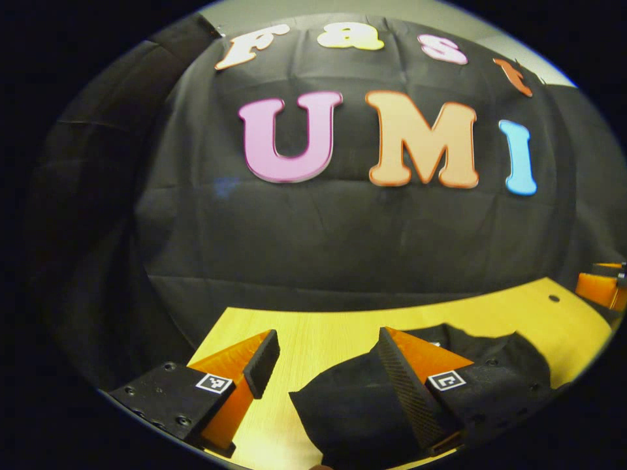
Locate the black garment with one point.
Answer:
(348,408)

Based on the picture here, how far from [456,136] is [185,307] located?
1.05 metres

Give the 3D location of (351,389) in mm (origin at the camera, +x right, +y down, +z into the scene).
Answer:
(47, 244, 206)

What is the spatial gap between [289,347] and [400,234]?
15.32 inches

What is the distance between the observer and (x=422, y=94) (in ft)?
1.25

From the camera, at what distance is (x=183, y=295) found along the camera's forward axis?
58.8 centimetres

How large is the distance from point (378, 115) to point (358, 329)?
565mm

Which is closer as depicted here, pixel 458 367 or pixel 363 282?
pixel 458 367

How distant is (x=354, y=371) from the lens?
9.60 inches

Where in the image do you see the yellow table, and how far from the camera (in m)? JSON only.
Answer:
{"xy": [315, 330], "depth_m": 0.366}

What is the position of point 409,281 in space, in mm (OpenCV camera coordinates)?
(266, 148, 515)

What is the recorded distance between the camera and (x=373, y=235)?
49.9 centimetres

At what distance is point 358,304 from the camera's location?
55.2 cm

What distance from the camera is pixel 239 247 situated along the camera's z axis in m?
0.56

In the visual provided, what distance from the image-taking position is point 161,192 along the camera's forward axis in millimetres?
531

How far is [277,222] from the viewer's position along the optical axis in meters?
0.53

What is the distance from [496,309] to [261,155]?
766 millimetres

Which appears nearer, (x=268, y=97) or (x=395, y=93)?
(x=395, y=93)

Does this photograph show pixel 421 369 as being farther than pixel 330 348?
No
